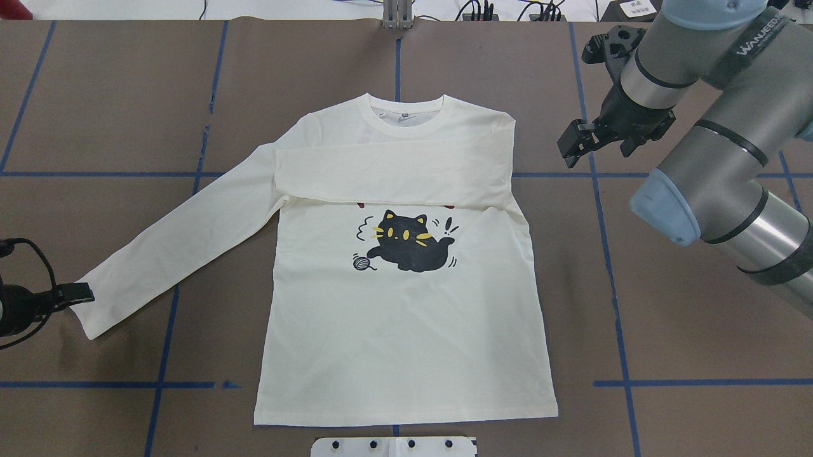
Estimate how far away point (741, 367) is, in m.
0.777
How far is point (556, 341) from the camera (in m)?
0.789
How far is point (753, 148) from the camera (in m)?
0.409
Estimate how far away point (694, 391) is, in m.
0.761
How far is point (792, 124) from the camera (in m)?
0.401
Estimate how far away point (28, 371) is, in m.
0.757
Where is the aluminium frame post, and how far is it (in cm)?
(397, 14), 99.3 cm
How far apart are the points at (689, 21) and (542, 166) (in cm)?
50.0
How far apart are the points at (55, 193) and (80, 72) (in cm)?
29.9
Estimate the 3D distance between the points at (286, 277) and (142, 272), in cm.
26.6
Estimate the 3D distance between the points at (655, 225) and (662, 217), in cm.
1.1
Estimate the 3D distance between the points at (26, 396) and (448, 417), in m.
0.700
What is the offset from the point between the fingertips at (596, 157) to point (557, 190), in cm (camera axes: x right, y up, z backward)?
0.7, -3.5, -19.8
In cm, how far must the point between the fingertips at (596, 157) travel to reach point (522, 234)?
21.4
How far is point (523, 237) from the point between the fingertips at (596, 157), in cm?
21.6
